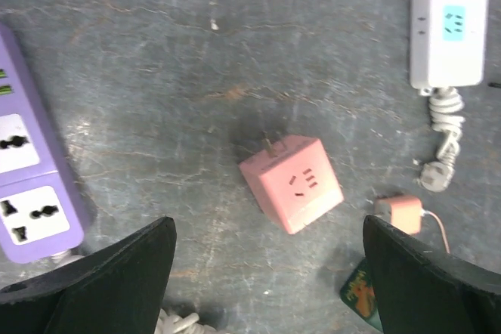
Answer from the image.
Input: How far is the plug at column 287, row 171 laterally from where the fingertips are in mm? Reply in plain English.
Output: Something like 15 mm to the right.
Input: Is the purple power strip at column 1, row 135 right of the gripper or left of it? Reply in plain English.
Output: I'd say left.
